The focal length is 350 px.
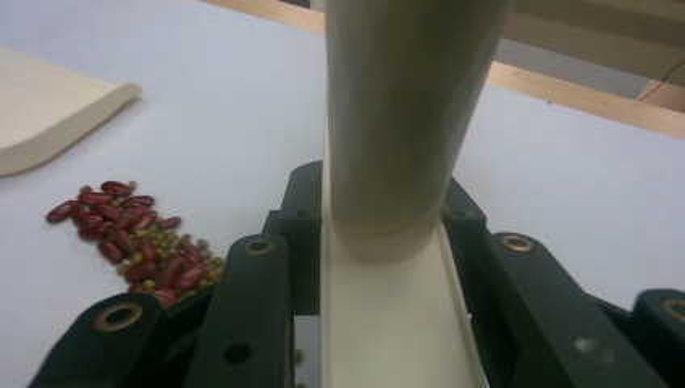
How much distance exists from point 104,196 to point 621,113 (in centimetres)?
43.6

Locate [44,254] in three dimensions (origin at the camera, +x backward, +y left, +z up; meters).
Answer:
(-0.154, 0.132, -0.026)

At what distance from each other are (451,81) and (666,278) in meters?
0.214

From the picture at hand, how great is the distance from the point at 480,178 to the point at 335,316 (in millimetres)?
180

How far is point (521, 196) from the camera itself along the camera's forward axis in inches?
8.54

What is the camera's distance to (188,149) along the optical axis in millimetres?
209

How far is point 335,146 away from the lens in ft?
0.243

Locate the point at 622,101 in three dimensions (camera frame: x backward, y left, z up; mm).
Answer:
(-359, -290, 97)

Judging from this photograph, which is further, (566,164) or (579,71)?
(579,71)

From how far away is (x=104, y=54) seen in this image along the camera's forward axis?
269mm

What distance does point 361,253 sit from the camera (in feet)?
0.269

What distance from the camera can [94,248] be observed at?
0.521 feet

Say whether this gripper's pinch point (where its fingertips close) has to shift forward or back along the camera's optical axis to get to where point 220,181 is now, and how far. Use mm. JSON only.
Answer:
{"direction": "forward", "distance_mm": 82}

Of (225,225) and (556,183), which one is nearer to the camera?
(225,225)

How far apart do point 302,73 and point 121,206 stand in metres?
0.170

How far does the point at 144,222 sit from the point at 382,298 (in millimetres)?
141

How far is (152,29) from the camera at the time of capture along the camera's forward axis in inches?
11.99

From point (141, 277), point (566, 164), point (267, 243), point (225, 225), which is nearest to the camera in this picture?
point (267, 243)

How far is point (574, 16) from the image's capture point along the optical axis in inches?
45.86

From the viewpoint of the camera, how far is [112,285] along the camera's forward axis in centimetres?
14.8

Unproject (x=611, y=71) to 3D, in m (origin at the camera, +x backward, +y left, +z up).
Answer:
(-1.248, -0.970, 0.442)

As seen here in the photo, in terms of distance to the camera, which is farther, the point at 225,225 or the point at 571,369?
the point at 225,225

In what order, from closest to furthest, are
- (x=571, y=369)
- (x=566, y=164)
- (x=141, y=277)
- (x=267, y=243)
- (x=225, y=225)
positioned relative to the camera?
1. (x=571, y=369)
2. (x=267, y=243)
3. (x=141, y=277)
4. (x=225, y=225)
5. (x=566, y=164)

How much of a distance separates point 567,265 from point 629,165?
5.12 inches

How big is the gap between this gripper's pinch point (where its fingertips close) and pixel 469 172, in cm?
13.8

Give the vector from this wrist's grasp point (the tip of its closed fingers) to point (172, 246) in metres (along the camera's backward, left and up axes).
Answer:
(-0.051, 0.088, -0.016)

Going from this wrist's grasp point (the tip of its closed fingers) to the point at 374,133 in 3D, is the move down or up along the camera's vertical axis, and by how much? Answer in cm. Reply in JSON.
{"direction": "up", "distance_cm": 2.0}
